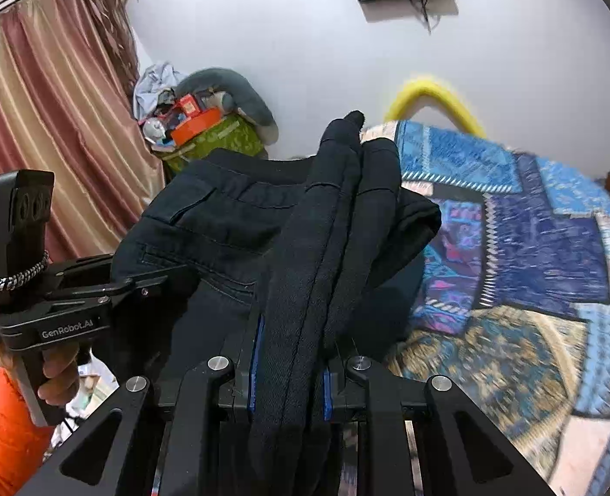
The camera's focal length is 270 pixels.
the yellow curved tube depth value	961 mm.
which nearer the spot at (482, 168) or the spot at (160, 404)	The spot at (160, 404).
